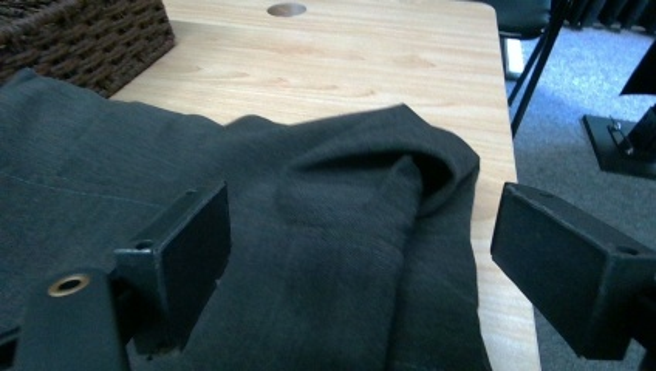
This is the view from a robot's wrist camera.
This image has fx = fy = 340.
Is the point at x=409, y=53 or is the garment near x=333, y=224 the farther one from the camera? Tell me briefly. The point at x=409, y=53.
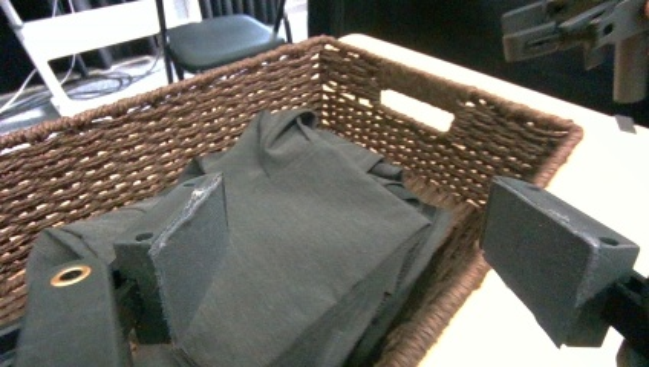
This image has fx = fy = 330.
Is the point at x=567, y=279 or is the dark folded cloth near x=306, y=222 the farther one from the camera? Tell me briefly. The dark folded cloth near x=306, y=222.
